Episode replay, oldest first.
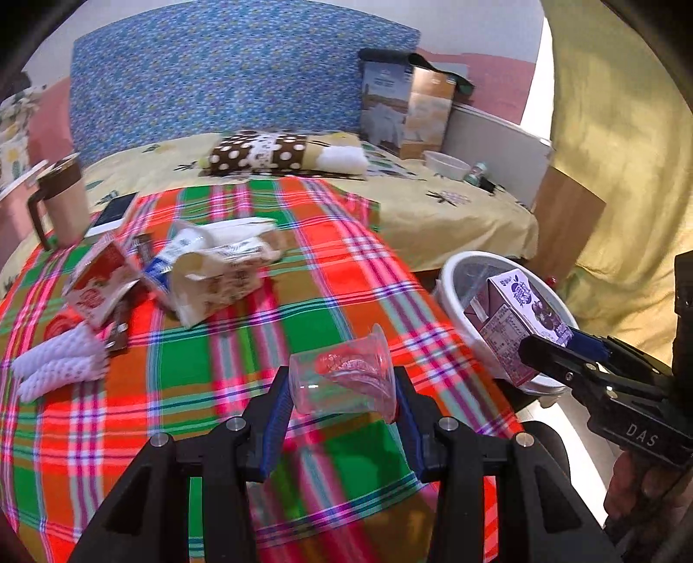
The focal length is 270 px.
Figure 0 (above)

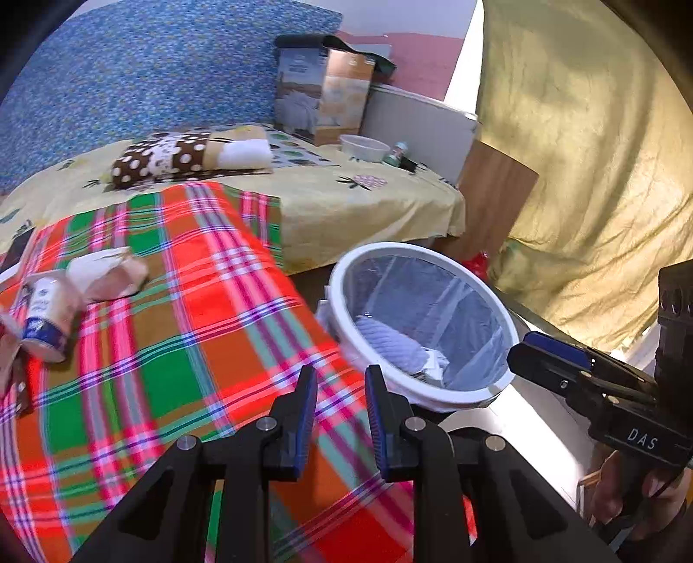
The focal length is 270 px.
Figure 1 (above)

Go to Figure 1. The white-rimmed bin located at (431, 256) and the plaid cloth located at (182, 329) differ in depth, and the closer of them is the plaid cloth.
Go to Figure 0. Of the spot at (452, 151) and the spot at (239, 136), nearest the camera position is the spot at (239, 136).
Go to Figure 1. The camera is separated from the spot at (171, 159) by 507 millimetres.
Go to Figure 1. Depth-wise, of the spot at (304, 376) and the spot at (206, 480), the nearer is the spot at (206, 480).
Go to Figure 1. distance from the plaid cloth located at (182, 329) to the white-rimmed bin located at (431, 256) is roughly 325 millimetres
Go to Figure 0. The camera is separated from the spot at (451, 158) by 1093 millimetres.
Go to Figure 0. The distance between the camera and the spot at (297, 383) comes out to 104 millimetres.
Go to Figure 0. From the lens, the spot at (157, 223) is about 286 millimetres away.
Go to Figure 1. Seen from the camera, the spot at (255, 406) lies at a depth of 161 millimetres.
